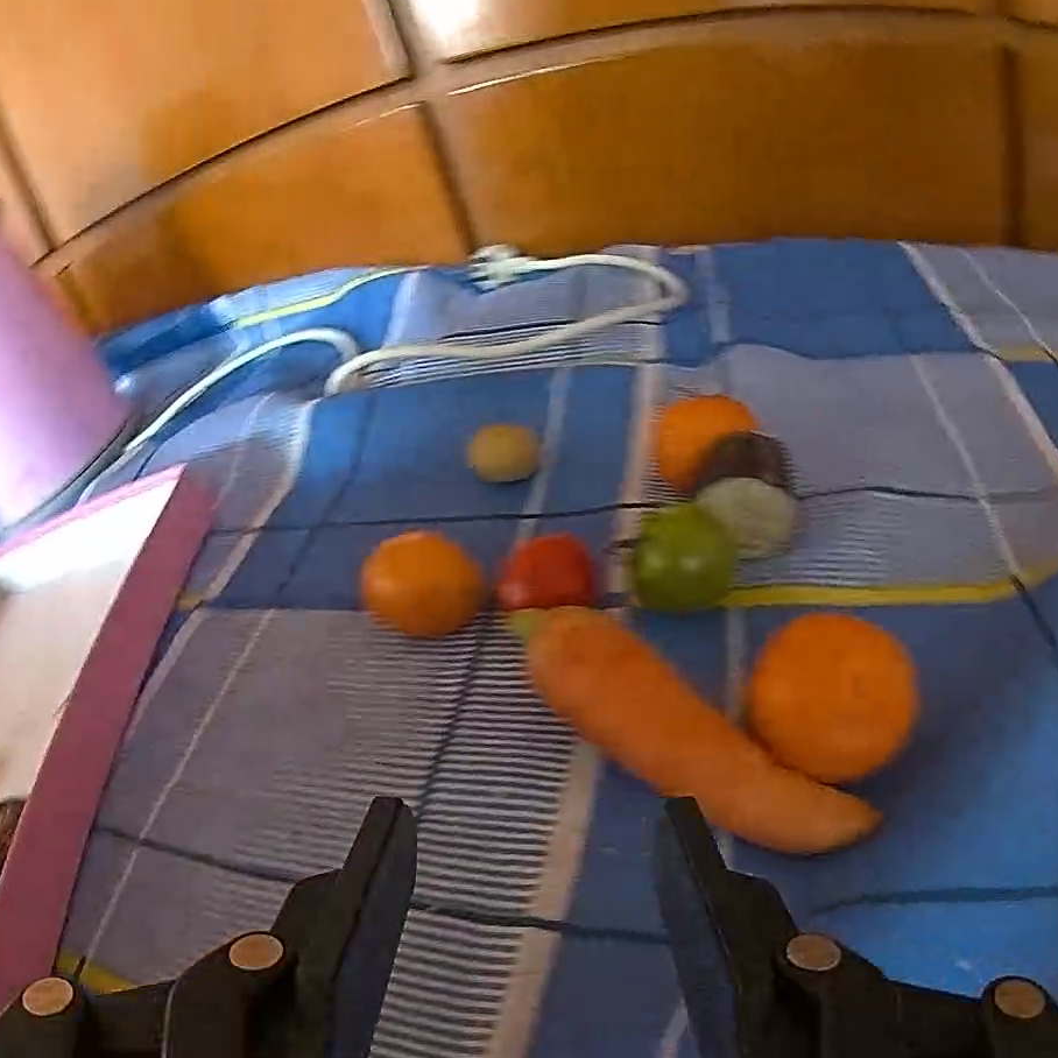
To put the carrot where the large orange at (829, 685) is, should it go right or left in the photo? right
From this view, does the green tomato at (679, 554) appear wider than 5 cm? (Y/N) N
